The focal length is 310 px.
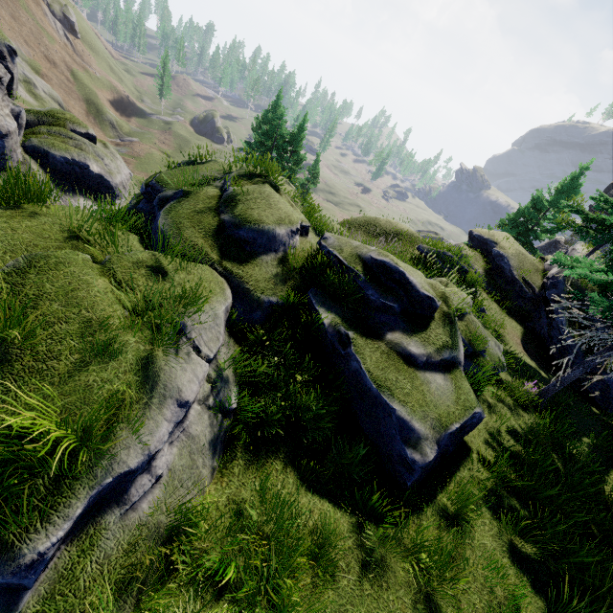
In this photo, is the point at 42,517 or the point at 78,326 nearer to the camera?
the point at 42,517

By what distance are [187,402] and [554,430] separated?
10.5m

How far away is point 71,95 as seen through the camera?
54.8 m

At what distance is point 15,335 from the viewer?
3.35 m

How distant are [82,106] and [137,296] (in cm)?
7429

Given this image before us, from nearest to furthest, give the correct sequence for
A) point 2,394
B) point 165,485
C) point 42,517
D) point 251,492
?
1. point 42,517
2. point 2,394
3. point 165,485
4. point 251,492

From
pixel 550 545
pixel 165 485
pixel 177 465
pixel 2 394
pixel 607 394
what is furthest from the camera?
pixel 607 394

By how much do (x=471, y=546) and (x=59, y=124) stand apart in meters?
23.8

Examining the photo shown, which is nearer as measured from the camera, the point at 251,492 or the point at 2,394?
the point at 2,394

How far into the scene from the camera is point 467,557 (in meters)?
4.82

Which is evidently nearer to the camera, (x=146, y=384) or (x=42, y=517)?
(x=42, y=517)

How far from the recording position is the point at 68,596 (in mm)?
2943

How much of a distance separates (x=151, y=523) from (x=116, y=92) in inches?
3442

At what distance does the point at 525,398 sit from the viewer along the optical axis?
9.37 m

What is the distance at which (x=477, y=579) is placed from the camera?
488 cm

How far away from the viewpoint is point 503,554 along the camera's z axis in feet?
17.7

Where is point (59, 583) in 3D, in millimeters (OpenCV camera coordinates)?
(-2348, 2640, 2918)

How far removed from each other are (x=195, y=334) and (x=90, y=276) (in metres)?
1.69

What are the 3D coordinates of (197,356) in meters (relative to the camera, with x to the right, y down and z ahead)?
(-1.79, 0.83, 5.06)

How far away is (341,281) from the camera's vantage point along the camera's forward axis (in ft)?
25.2

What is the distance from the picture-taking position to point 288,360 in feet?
23.0

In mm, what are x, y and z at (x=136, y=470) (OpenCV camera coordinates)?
(-1983, 1916, 3574)

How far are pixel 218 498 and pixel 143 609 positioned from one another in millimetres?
1677
